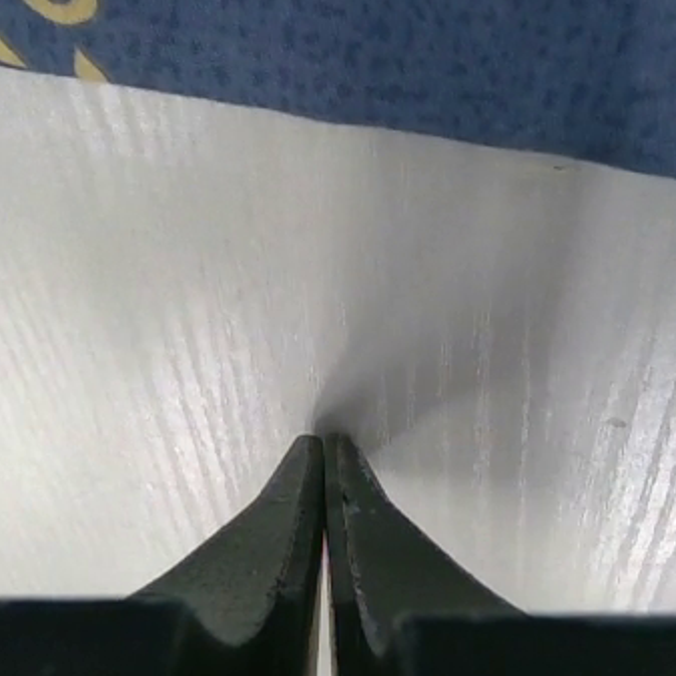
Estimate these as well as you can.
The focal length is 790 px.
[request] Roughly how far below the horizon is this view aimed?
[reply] 47 deg.
